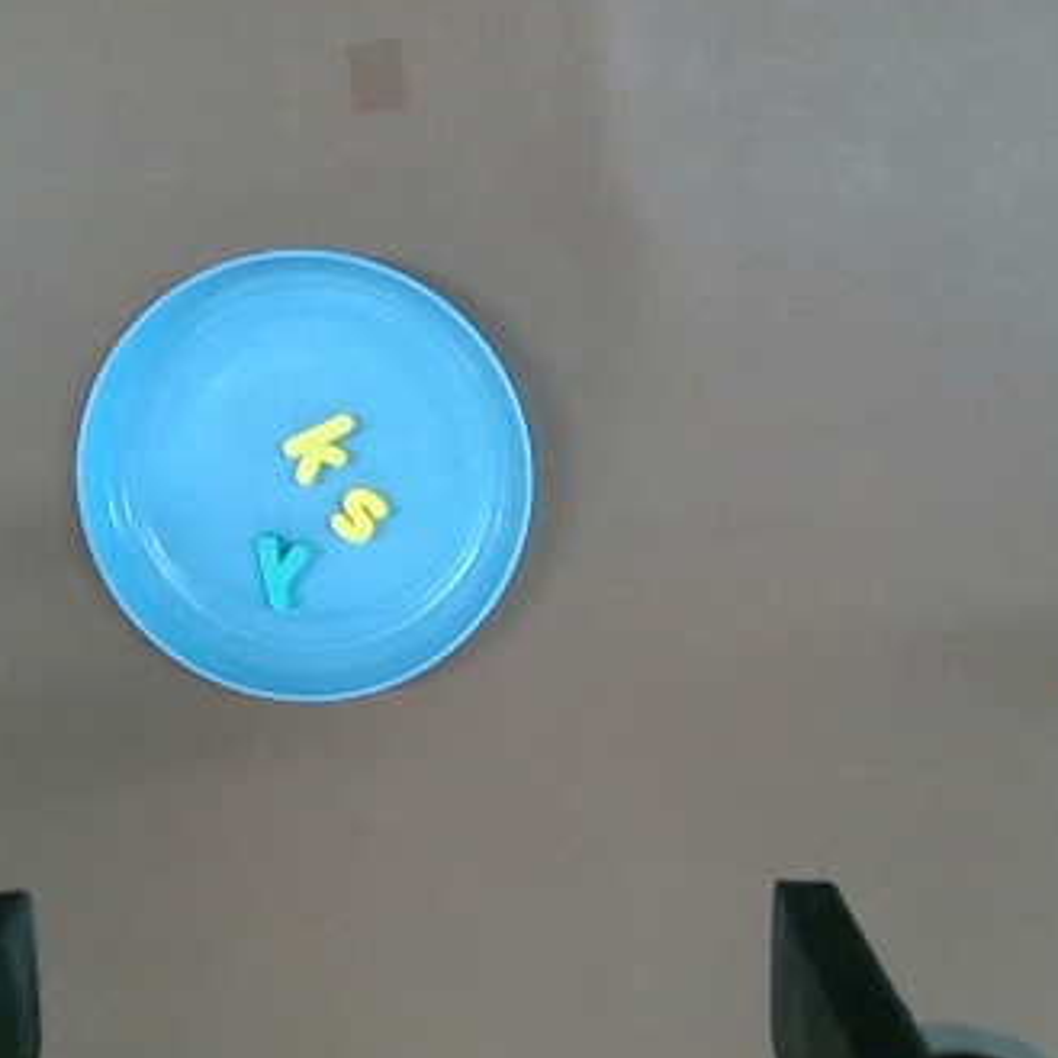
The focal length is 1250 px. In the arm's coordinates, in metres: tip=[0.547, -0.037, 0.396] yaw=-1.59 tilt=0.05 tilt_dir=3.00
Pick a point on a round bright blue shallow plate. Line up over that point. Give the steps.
Round bright blue shallow plate: pixel (268, 345)
Going straight down, the gripper lands at: (471, 459)
Gap right in the image ≈ -0.089 m
Gap up in the image ≈ 0.052 m
Image right, in the arm's axes = (cos(yaw), sin(yaw)) = (cos(-1.59), sin(-1.59)) = (-0.019, -1.000)
Image up, in the arm's axes = (-sin(yaw), cos(yaw)) = (1.000, -0.019)
Move = gap right × image right + gap up × image up = -0.089 × (-0.019, -1.000) + 0.052 × (1.000, -0.019) = (0.054, 0.088) m
New position = tip + move = (0.547, -0.037) + (0.054, 0.088) = (0.601, 0.051) m
Distance to move = √(0.054² + 0.088²) = 0.103 m
Lined up before the move (within 0.02 m)? 0.103 ≥ 0.02, so no
